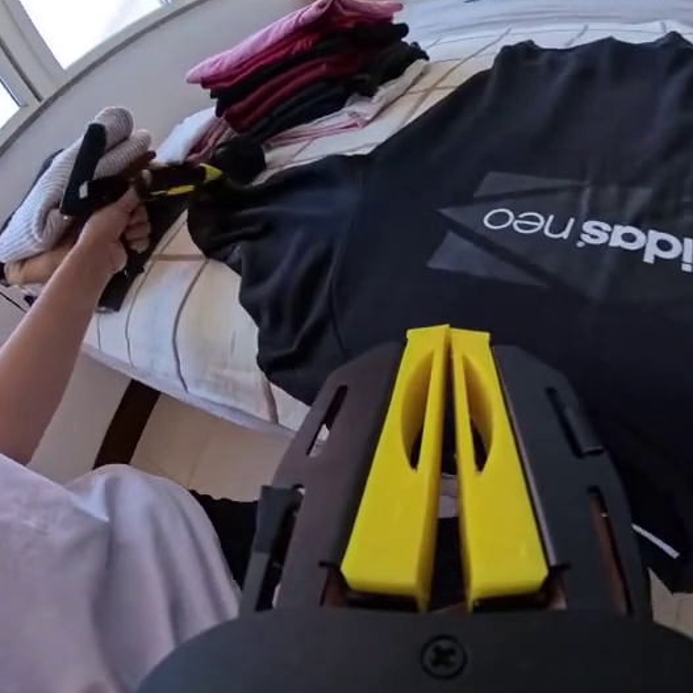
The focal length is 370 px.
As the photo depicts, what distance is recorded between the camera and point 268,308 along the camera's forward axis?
348 mm

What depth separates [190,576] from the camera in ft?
0.80

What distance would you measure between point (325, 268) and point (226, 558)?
0.27 meters

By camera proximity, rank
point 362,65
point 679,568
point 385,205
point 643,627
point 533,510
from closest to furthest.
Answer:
1. point 643,627
2. point 533,510
3. point 679,568
4. point 385,205
5. point 362,65

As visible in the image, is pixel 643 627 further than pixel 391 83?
No

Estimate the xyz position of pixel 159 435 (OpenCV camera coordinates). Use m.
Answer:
(-0.762, 0.329, 1.394)

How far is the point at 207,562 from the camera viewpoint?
0.870 feet

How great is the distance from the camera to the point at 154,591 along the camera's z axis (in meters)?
0.21

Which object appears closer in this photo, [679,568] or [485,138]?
[679,568]

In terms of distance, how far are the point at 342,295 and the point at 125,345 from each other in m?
0.48

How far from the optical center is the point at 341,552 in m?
0.06

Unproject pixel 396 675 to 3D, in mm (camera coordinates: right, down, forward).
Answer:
(4, 46, 39)

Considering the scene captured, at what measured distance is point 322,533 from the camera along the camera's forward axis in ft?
0.22

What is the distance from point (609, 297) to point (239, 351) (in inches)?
13.28

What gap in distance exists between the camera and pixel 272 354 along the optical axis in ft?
1.05

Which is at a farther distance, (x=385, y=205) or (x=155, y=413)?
(x=155, y=413)

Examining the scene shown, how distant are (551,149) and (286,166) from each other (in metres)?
0.41

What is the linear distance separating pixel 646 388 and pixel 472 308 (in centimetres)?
12.7

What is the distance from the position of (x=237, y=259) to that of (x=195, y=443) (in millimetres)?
1007

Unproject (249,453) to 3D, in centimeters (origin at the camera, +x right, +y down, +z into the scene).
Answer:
(-30.5, 31.0, 109.1)

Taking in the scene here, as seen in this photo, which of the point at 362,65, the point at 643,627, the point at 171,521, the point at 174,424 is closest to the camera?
the point at 643,627

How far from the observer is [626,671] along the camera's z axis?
2.8 cm

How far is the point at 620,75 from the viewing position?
337 mm
